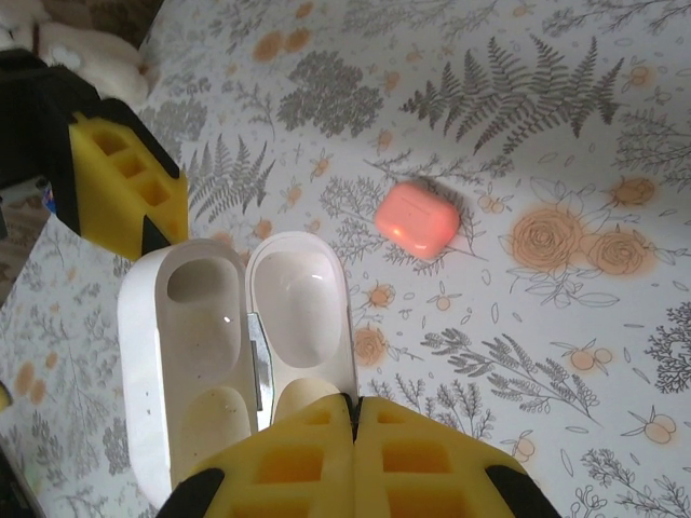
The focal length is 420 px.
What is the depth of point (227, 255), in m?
0.089
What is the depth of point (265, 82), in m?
0.452
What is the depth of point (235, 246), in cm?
40.3
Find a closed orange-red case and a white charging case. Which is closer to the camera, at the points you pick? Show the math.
Closed orange-red case: at (418, 218), depth ≈ 29.3 cm
White charging case: at (232, 335), depth ≈ 9.1 cm
Depths: 9.1 < 29.3
Closer: white charging case
